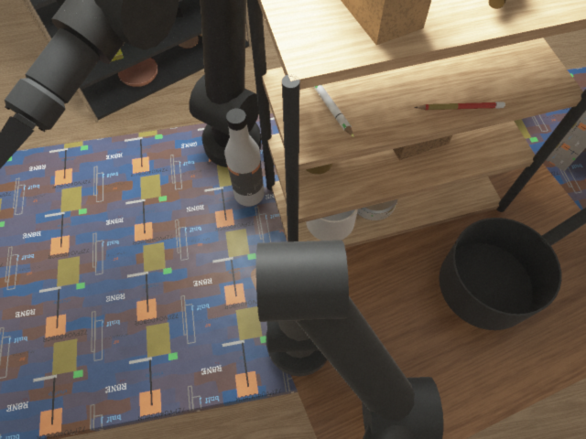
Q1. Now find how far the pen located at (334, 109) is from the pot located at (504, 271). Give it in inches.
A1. 18.2 inches

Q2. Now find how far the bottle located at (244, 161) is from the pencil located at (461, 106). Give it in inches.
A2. 13.9 inches

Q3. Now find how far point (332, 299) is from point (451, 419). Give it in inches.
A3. 16.3 inches

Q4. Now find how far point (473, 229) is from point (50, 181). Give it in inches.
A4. 32.1 inches

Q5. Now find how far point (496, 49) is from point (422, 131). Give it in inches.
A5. 7.6 inches

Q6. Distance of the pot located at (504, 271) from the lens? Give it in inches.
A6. 33.3 inches

